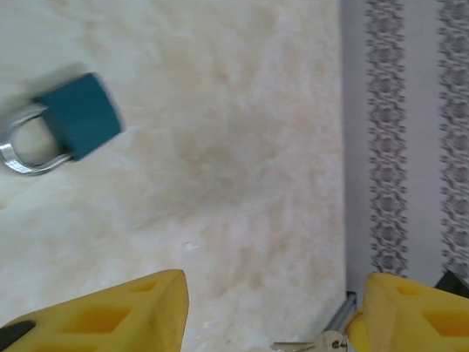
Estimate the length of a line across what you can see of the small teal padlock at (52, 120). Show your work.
True span ≈ 3.6 cm
Edges: (41, 95), (71, 159)
Span in pixels = √((71 - 41)² + (159 - 95)²) = 71 px
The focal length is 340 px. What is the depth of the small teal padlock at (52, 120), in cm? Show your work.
Depth = focal length · true span / span in pixels = 340 · 3.6 / 71 = 17.2 cm
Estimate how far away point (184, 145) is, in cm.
26.8
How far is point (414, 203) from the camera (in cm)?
66.9
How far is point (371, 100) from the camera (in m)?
0.696
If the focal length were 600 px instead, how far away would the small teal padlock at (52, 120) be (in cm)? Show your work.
Depth = focal length · true span / span in pixels = 600 · 3.6 / 71 = 30.4 cm
